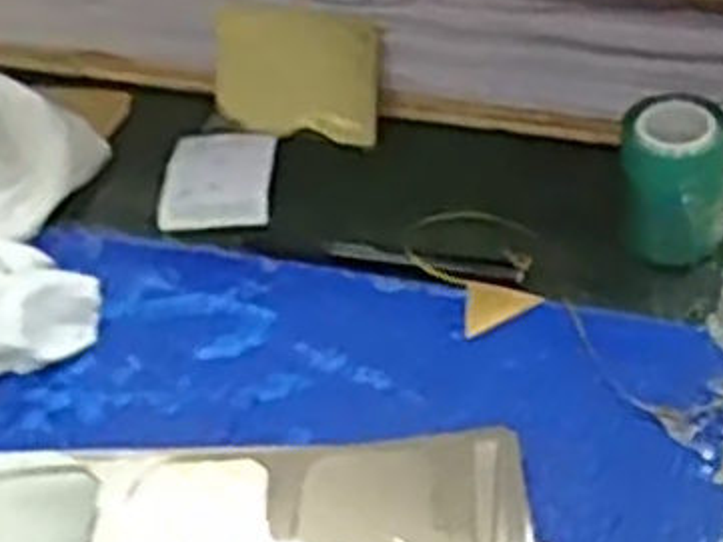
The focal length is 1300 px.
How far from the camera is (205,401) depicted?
1.866 ft

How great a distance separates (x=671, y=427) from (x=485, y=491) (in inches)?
3.38

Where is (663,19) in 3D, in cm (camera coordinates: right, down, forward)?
(14.1, -11.8, 59.7)

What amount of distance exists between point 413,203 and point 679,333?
0.503 feet

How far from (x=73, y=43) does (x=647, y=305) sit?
0.350 meters

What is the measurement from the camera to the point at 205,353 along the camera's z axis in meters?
0.589

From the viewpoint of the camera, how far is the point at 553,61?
0.645 m

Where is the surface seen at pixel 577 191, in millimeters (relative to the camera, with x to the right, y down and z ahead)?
(107, -40, 639)

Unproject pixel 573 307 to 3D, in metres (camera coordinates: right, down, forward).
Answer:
(0.095, 0.016, 0.576)

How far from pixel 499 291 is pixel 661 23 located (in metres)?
0.149

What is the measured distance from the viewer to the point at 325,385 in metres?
0.564

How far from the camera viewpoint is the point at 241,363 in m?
0.581

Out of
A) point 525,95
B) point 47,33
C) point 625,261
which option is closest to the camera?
point 625,261

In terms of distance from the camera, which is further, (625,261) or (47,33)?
(47,33)

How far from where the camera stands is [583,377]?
54.6cm

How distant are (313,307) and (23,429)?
12.9 centimetres

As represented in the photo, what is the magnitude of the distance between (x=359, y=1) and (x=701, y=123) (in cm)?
18.9

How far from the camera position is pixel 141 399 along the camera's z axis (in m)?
0.575

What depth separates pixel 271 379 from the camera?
57.2cm

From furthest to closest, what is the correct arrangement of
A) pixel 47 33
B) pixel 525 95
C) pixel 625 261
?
pixel 47 33, pixel 525 95, pixel 625 261

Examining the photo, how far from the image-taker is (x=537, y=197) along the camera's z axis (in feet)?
2.101
